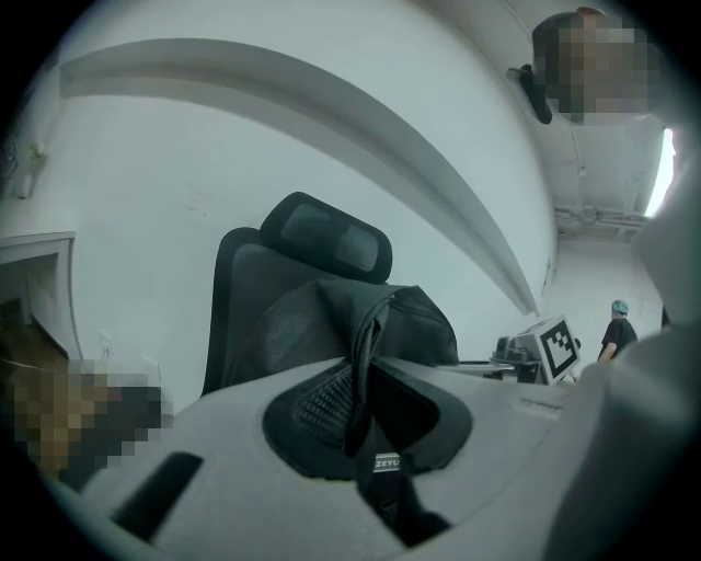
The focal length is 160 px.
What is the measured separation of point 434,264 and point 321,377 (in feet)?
2.597

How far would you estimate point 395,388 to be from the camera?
0.078m

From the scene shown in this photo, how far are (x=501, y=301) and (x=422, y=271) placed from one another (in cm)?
116.7

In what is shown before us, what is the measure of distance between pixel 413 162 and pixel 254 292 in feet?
2.391

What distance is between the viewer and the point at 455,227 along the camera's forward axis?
769mm

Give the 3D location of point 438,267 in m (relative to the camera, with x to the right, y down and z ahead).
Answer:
(0.426, -0.057, 0.762)

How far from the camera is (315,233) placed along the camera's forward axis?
44.9 centimetres

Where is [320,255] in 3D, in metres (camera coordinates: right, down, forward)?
(-0.091, -0.068, 0.464)

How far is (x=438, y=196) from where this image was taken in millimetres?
685

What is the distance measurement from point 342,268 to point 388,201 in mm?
334

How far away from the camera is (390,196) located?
1.949 feet

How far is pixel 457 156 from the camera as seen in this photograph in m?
0.464

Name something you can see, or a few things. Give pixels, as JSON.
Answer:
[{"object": "bag", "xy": [383, 323]}]

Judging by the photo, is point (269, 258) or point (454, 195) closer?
point (269, 258)

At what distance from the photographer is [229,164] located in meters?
0.369

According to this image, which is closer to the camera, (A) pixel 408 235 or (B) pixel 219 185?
(B) pixel 219 185

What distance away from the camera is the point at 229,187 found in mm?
384

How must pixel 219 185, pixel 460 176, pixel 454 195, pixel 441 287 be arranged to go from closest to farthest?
pixel 219 185 < pixel 460 176 < pixel 454 195 < pixel 441 287
